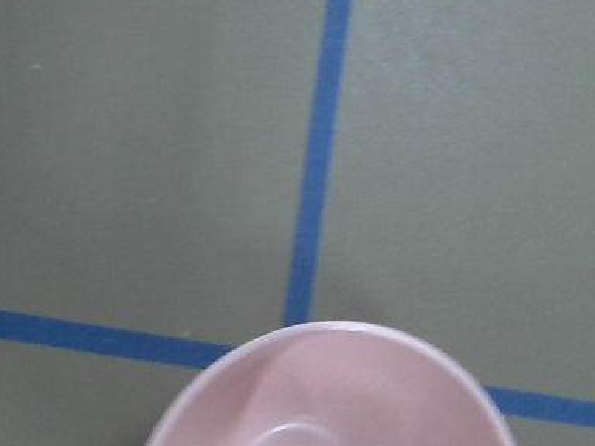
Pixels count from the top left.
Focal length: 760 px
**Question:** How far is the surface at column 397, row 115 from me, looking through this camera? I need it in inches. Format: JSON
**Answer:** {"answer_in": 11.9}

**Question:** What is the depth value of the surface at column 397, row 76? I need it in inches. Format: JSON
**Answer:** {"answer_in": 12.0}

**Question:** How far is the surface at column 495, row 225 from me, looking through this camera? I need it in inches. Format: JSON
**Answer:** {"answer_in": 11.8}

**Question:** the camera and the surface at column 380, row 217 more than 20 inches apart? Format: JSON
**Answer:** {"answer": false}

